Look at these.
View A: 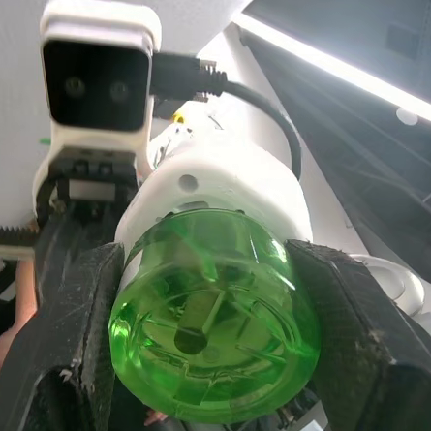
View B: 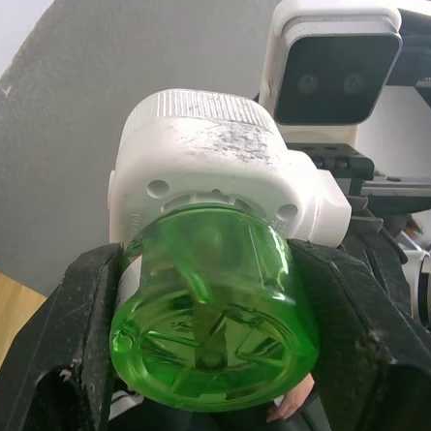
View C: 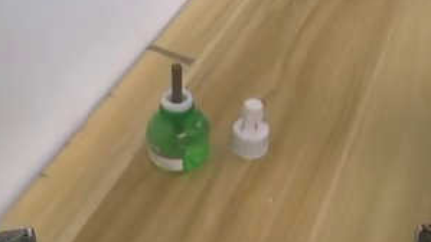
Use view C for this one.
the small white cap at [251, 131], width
1.0 inches
